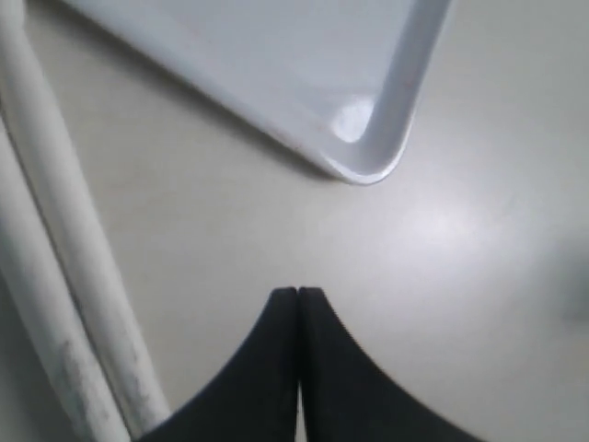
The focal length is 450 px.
Point to a white tray, then give the depth in millimeters. x=403, y=110, 211 mm
is there a pale beige table here yes
depth from camera for point x=54, y=302 122 mm
What's the z-distance of point x=251, y=29 from the camera? 155 mm
